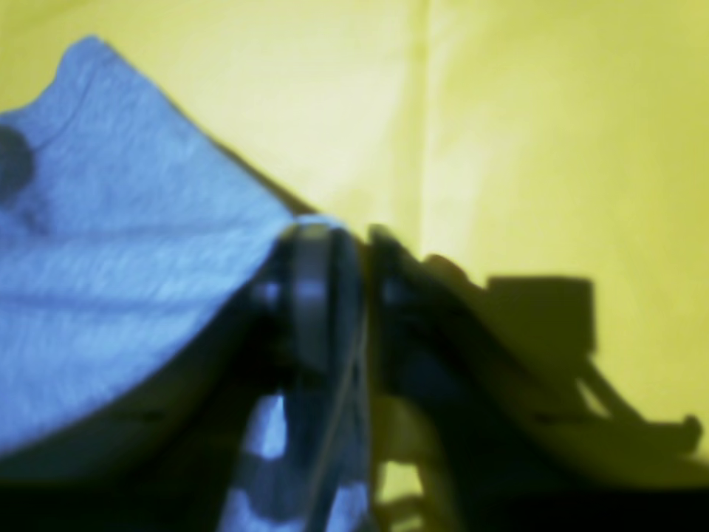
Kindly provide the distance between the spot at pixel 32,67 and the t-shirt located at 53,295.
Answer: roughly 0.155 meters
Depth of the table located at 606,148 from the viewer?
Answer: roughly 0.196 meters
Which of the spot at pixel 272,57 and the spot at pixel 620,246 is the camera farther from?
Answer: the spot at pixel 272,57
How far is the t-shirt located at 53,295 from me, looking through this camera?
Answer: roughly 0.178 meters
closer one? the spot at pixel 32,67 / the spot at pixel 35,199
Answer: the spot at pixel 35,199
